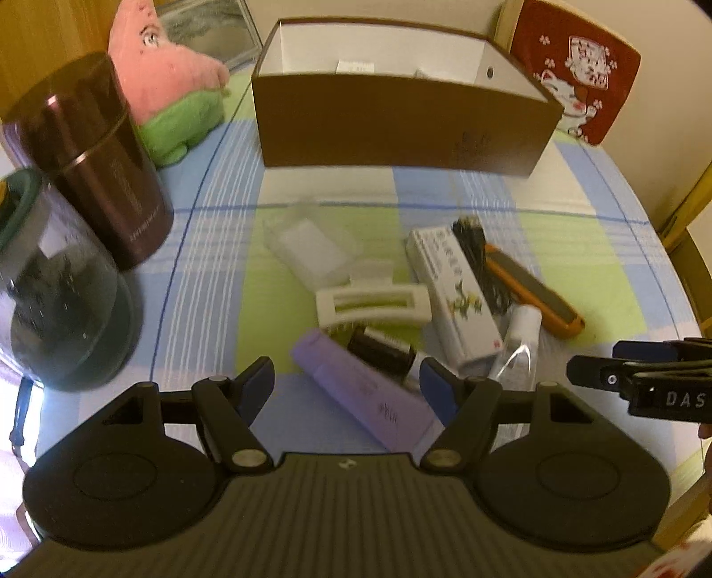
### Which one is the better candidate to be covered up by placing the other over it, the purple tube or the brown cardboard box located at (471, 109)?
The purple tube

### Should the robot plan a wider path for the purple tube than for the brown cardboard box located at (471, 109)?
No

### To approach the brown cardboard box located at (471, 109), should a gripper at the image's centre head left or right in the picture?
Right

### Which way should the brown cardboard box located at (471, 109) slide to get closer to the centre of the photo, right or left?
Left

